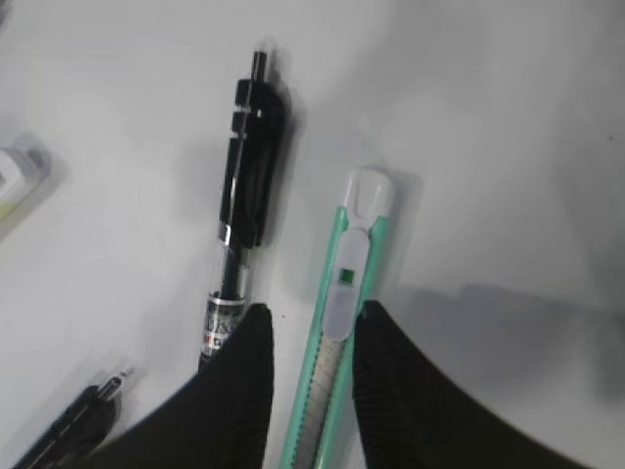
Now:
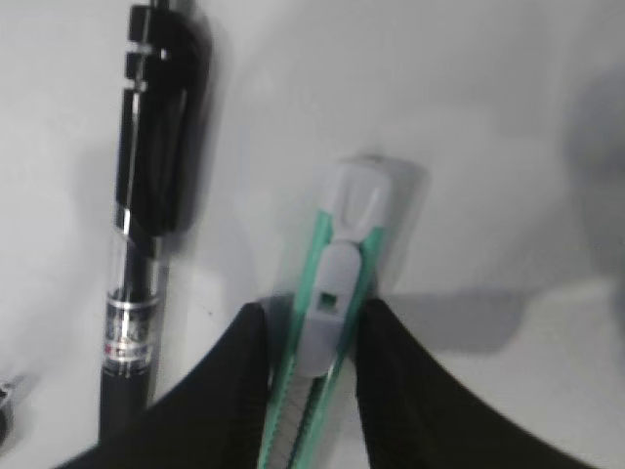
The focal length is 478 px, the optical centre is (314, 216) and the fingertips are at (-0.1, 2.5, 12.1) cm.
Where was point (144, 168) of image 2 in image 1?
[242, 195]
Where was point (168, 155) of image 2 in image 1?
[259, 187]
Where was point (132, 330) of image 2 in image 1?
[226, 323]
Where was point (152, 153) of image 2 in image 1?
[248, 185]
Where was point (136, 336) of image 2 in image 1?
[229, 328]
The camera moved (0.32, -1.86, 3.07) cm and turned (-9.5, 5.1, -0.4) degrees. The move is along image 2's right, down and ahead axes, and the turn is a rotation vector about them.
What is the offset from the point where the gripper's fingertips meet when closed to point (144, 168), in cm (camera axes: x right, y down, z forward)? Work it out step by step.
Same point in image 1: (242, 195)
Lens distortion: small
Corrected for the turn = (242, 195) rotated by (9.5, -5.1, 0.4) degrees = (196, 112)
Shift in y = 112 - 168 = -56 px
Pixels from centre = 112 - 216 = -104 px
Depth = (focal length * move down - pixels from centre * move ahead) / shift = (478 * (-1.86) - (-104) * 3.07) / (-56) = (-889.08 - (-319.28)) / (-56) = -569.8 / (-56) = 10.2 cm
Right of the camera = (x - centre x) * depth / focal length = (144 - 314) * 10.2 / 478 = -3.6 cm
Down from the camera = (y - centre y) * depth / focal length = (168 - 216) * 10.2 / 478 = -1.0 cm
Offset = (right, down, depth) - fingertips = (-3.6, -1.0, 10.2) - (-0.1, 2.5, 12.1) = (-3.5, -3.5, -1.9) cm
If I closed now, would that point be between the fingertips? no
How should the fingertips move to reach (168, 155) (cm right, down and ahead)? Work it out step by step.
Same point in image 1: (259, 187)
Lens distortion: small
Corrected for the turn = (259, 187) rotated by (9.5, -5.1, 0.4) degrees = (214, 104)
Shift in y = 104 - 155 = -51 px
Pixels from centre = 104 - 216 = -112 px
Depth = (focal length * move down - pixels from centre * move ahead) / shift = (478 * (-1.86) - (-112) * 3.07) / (-51) = (-889.08 - (-343.84)) / (-51) = -545.24 / (-51) = 10.7 cm
Right of the camera = (x - centre x) * depth / focal length = (168 - 314) * 10.7 / 478 = -3.3 cm
Down from the camera = (y - centre y) * depth / focal length = (155 - 216) * 10.7 / 478 = -1.4 cm
Offset = (right, down, depth) - fingertips = (-3.3, -1.4, 10.7) - (-0.1, 2.5, 12.1) = (-3.2, -3.9, -1.4) cm
If I closed now, would that point be between the fingertips? no
